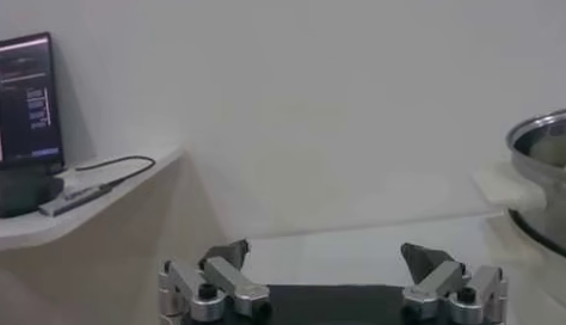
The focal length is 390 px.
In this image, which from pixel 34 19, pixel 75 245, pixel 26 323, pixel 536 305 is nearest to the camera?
pixel 536 305

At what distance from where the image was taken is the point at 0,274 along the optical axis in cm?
92.6

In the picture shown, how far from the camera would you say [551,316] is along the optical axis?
345 millimetres

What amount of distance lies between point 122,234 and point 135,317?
0.193 meters

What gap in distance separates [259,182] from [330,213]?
0.475 feet

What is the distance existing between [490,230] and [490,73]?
33.9 cm

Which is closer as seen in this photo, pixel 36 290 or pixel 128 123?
pixel 128 123

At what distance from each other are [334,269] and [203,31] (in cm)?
46.4

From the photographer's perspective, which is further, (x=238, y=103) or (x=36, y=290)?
(x=36, y=290)

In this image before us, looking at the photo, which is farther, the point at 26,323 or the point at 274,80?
the point at 26,323

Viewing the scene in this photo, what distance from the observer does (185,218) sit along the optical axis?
0.800m

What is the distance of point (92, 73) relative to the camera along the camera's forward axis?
30.04 inches

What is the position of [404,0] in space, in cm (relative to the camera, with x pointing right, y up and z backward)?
(19.9, 26.5, -62.2)

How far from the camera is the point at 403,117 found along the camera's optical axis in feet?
2.190

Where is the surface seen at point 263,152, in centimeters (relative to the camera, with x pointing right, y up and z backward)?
(-3.5, 1.9, -73.3)

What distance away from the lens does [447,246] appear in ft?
1.982

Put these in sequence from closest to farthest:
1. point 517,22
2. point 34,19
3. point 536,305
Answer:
point 536,305 < point 517,22 < point 34,19

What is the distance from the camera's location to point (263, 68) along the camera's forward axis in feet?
2.284

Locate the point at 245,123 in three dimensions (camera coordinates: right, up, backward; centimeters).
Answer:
(-6.8, 7.1, -72.7)

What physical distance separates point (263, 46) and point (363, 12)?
181 millimetres

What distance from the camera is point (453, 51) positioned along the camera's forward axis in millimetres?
626

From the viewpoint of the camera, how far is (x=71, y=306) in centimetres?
91.1

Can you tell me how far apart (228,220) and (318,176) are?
0.201m
